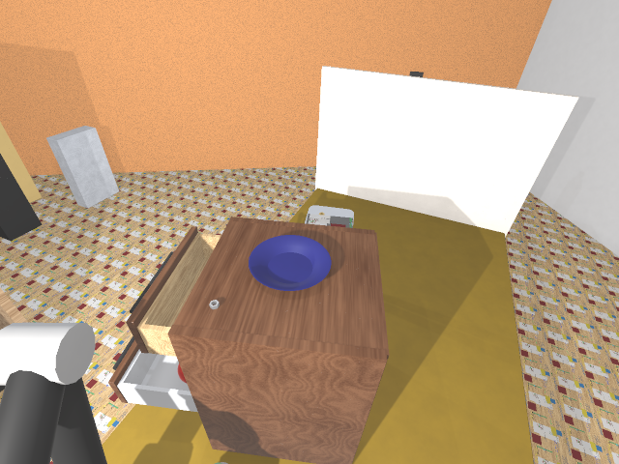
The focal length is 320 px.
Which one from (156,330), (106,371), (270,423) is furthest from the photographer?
(106,371)

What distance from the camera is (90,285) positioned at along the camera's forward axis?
2131mm

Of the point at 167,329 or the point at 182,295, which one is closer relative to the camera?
the point at 167,329

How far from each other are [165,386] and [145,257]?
1.910 meters

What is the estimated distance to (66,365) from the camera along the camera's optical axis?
404 mm

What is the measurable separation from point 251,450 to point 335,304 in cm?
44.3

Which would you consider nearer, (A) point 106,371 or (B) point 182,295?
(B) point 182,295

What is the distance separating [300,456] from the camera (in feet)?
2.240

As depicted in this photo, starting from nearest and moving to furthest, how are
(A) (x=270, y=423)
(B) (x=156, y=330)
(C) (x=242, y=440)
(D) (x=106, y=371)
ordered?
(B) (x=156, y=330)
(A) (x=270, y=423)
(C) (x=242, y=440)
(D) (x=106, y=371)

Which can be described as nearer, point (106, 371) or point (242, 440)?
point (242, 440)

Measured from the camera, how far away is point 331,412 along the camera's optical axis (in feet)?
1.778

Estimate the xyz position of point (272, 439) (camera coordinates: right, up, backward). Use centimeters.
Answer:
(-7.6, -42.1, -64.1)

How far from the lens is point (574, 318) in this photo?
2.066m

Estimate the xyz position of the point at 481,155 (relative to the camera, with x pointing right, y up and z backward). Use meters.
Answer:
(0.696, 0.312, -1.281)

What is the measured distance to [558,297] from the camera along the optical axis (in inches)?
87.04

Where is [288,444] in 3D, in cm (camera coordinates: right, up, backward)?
(-4.3, -43.5, -64.7)

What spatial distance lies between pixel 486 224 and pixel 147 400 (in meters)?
1.429

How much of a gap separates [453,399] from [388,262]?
20.66 inches

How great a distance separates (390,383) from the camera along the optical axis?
850 mm

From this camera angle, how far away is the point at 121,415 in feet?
4.922

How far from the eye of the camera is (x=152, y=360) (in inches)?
29.05

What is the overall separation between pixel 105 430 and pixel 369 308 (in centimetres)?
160.3

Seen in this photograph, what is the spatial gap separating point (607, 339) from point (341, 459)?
2189 mm
